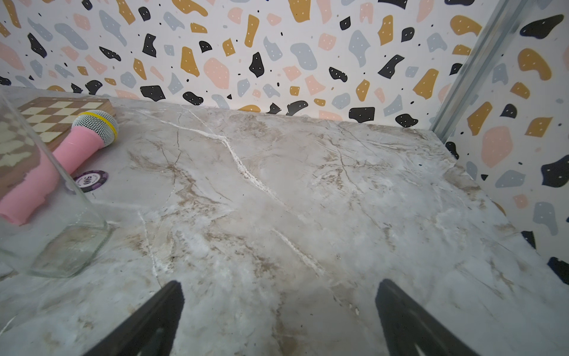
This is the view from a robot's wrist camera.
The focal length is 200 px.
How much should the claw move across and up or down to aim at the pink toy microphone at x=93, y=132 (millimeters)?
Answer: Lining up the fingers on the pink toy microphone at x=93, y=132 means moving them 269 mm to the left and 14 mm up.
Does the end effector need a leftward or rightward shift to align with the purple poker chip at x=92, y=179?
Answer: In this image, the purple poker chip at x=92, y=179 sits on the gripper's left.
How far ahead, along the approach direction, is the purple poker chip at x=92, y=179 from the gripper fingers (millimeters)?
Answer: The remaining forward travel before the fingers are even with the purple poker chip at x=92, y=179 is 168 mm.
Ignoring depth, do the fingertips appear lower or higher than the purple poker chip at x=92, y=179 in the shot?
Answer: In the shot, the fingertips appear lower than the purple poker chip at x=92, y=179.
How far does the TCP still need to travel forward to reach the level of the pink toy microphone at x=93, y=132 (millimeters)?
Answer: The remaining forward travel before the fingers are even with the pink toy microphone at x=93, y=132 is 216 mm.
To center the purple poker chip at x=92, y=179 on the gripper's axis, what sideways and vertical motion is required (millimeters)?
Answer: In the end effector's frame, pointing the fingers straight at the purple poker chip at x=92, y=179 calls for a shift of 250 mm to the left and 32 mm down.
